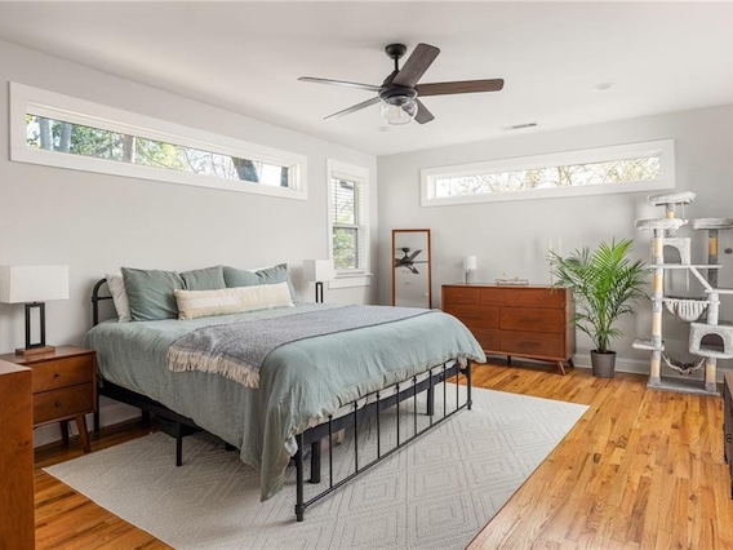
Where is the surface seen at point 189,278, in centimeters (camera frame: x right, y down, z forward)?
(-151, 3, 396)

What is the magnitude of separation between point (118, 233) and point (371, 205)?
3.66 m

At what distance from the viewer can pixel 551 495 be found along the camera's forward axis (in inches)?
96.3

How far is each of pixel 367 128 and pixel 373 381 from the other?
11.5ft

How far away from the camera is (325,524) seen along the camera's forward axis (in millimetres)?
2216

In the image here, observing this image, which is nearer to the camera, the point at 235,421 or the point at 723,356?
the point at 235,421

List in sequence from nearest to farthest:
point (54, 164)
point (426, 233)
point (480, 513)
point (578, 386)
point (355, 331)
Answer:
point (480, 513)
point (355, 331)
point (54, 164)
point (578, 386)
point (426, 233)

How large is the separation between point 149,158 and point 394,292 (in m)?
3.55

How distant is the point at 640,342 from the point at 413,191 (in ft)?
11.3

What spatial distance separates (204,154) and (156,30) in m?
1.62

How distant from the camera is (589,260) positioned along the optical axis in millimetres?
5179

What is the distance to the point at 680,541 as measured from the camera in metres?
2.02

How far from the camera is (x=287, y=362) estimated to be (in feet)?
7.35

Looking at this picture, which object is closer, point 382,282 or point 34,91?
point 34,91

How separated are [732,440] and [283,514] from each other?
2.29 meters

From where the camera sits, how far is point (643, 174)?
4.95 meters

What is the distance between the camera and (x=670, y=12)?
2.71 meters

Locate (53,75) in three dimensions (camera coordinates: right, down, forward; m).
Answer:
(-2.29, -1.46, 3.45)

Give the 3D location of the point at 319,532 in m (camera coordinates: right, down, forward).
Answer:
(-0.22, 1.20, 2.15)

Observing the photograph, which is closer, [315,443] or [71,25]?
[315,443]

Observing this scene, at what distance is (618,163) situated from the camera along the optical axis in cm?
510

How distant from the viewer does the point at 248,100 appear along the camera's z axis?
14.2ft

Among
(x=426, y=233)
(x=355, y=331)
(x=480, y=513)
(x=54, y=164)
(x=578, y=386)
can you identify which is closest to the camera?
(x=480, y=513)
